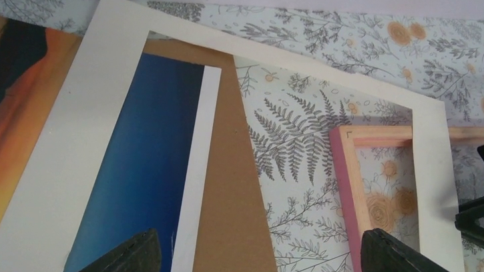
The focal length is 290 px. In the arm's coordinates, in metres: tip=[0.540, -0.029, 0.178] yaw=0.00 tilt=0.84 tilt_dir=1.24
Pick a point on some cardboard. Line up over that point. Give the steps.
Cardboard: pixel (227, 203)
Going straight down, the gripper lands at: (195, 247)
Error right in the picture ≈ 0.026 m
Error up in the picture ≈ 0.037 m
Picture right, in the arm's axes = (cos(yaw), sin(yaw)) = (cos(0.00), sin(0.00)) = (1.000, 0.000)
Picture up, in the arm's axes = (-sin(yaw), cos(yaw)) = (0.000, 1.000)
Move = error right * picture right + error up * picture up = 0.026 * (1.000, 0.000) + 0.037 * (0.000, 1.000) = (0.026, 0.037) m
New position = tip + move = (0.540, -0.029) + (0.026, 0.037) = (0.566, 0.008) m
Length of the move = sqrt(0.026^2 + 0.037^2) = 0.045 m
Lined up to begin with (within 0.02 m)? 0.045 >= 0.02, so no
